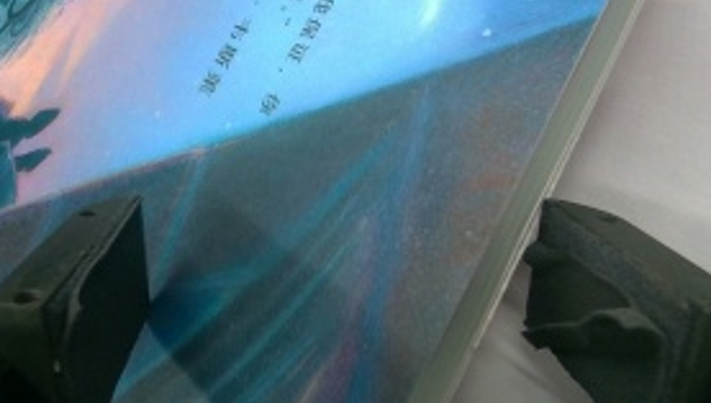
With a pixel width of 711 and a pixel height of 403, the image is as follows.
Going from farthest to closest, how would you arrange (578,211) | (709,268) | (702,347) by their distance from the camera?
(709,268), (578,211), (702,347)

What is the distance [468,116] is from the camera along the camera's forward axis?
89 mm

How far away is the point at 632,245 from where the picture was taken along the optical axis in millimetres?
82

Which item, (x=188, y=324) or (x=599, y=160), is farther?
(x=599, y=160)

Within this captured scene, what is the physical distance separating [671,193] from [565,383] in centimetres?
4.5

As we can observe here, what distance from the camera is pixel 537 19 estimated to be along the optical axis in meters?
0.105

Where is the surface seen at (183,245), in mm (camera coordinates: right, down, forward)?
(-32, 8, 102)

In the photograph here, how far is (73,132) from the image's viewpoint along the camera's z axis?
0.148 metres

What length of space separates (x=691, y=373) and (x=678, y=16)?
3.91 inches

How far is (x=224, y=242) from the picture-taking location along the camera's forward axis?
0.095m

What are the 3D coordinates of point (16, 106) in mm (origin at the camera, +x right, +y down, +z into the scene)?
(-107, -30, 163)

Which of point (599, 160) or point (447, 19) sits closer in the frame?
point (447, 19)

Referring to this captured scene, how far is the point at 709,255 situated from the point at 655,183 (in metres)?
0.017

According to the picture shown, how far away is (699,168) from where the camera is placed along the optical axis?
12.3 cm

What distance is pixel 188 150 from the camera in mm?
114

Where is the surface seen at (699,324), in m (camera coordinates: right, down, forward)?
(0.038, 0.014, 0.068)

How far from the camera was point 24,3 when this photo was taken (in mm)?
181

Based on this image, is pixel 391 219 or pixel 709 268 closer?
pixel 391 219

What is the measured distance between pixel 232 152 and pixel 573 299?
2.49 inches

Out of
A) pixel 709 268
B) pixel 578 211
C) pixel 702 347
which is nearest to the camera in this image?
pixel 702 347

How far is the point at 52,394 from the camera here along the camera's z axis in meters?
0.064

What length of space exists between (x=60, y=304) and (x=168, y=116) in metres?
0.068

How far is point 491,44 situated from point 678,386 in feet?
0.209
